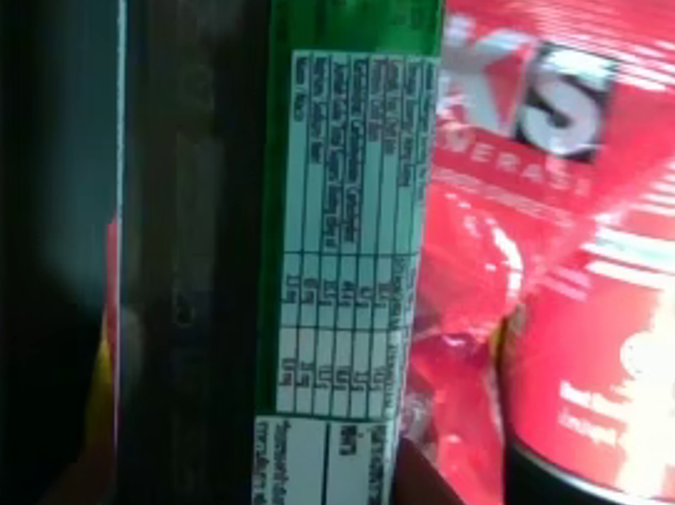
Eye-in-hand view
the point at <419, 344> vs the point at <364, 58> nearer camera: The point at <364, 58>.
the point at <369, 354> vs the point at <566, 135> nearer camera: The point at <369, 354>.
the point at <140, 210> vs the point at <631, 93> nearer camera: The point at <140, 210>.
the point at <220, 297> distance from viewpoint: 70mm.
3D dist the point at <631, 93> to the point at <419, 344>: 62mm.
3D distance between the point at <364, 58> and the point at <220, 297>: 24mm.
